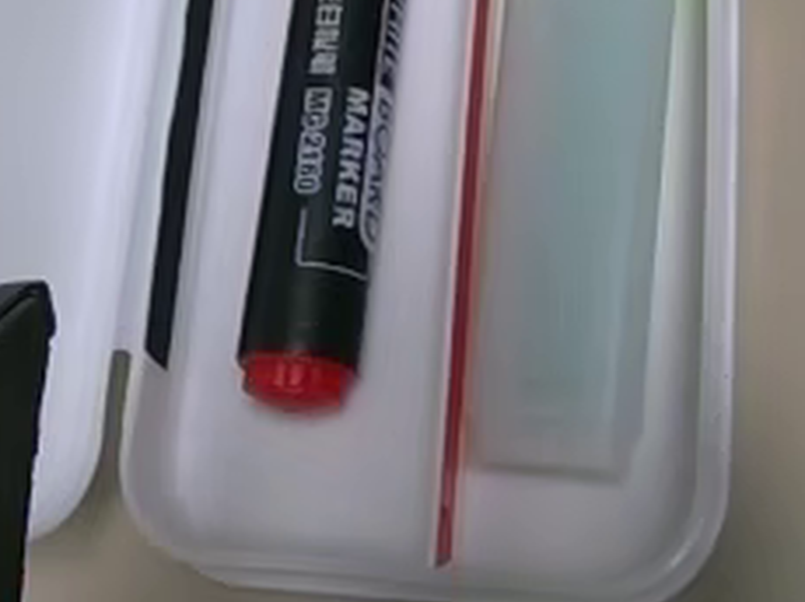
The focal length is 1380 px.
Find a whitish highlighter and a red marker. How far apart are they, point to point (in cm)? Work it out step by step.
Whitish highlighter: at (575, 127), depth ≈ 20.8 cm
Red marker: at (334, 96), depth ≈ 21.0 cm
Difference in the image plane ≈ 3.7 cm
Depth difference = 21.0 - 20.8 = 0.2 cm
Distance = √(difference in the image plane² + depth difference²) = √(3.7² + 0.2²) = 3.7 cm
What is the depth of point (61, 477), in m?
0.200
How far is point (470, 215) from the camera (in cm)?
20.8
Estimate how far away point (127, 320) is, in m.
0.211
